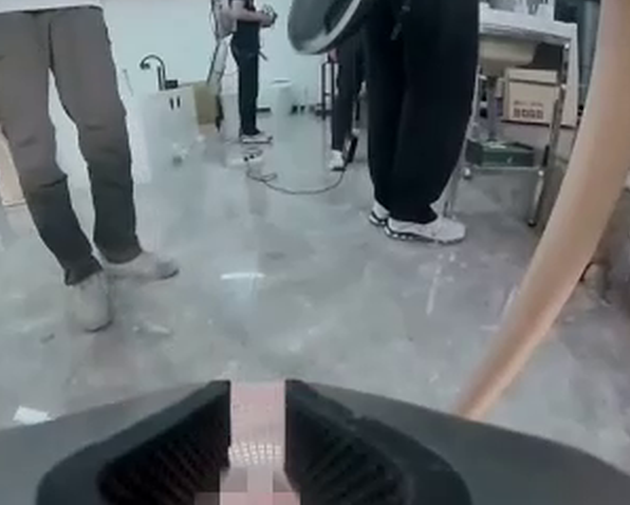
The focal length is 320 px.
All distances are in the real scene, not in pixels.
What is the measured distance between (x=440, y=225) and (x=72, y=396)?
1.242 m

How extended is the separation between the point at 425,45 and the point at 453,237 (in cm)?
65.9

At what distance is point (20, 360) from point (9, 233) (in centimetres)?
112.6

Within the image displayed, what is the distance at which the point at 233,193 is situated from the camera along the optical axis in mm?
1641

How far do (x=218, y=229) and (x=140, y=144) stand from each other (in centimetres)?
102.7

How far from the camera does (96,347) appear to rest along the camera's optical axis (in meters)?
0.687

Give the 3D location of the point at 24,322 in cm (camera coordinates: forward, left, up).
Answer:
(72.3, 87.0, -23.4)

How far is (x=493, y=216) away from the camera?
53.80 inches

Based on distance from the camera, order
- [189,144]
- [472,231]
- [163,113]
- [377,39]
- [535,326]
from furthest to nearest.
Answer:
[189,144], [163,113], [472,231], [377,39], [535,326]

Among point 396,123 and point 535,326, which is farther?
point 396,123

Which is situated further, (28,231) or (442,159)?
(28,231)

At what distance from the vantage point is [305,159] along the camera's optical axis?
221.8cm

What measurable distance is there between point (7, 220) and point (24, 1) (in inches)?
63.71

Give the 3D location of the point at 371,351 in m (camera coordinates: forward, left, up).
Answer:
(0.737, -0.133, -0.230)

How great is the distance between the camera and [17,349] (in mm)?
630

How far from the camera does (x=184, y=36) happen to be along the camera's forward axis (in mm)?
3972

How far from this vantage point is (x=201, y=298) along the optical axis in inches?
34.87

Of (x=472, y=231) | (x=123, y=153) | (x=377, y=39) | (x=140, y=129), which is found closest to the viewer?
(x=123, y=153)

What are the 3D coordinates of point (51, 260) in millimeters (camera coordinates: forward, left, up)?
(1024, 1053, -51)

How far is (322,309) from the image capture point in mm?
861

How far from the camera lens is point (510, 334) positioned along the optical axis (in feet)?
1.053

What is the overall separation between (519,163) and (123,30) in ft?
18.002

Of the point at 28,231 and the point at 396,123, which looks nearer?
the point at 396,123
